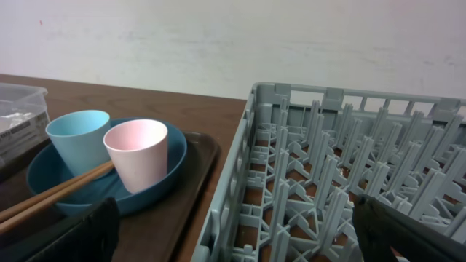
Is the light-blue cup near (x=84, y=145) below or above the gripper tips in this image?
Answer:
Above
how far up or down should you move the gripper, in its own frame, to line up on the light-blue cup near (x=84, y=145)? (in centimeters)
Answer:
7.0 down
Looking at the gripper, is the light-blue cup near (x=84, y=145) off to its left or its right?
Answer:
left
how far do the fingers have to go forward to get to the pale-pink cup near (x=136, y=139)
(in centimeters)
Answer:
21.7
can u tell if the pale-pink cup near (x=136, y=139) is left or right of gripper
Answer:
left
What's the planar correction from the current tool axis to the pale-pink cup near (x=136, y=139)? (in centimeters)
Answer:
13.1 left; 7.5 down
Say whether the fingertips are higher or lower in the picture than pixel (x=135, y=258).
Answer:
Higher
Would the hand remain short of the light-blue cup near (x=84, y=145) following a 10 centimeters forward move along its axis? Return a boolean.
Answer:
True
